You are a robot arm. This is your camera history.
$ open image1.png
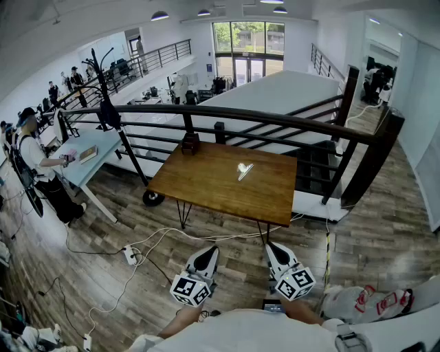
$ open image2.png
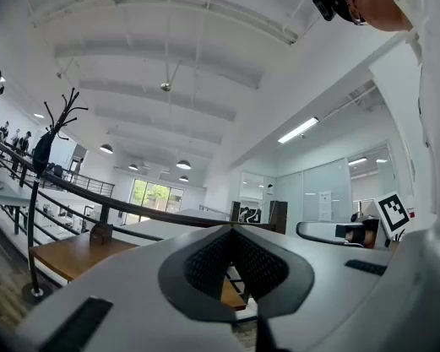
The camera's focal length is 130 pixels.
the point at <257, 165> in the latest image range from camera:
4.5 metres
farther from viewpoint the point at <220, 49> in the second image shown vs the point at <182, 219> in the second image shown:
the point at <220, 49> in the second image shown
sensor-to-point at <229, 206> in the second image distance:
4.0 metres
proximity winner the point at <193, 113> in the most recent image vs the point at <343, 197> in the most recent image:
the point at <343, 197> in the most recent image
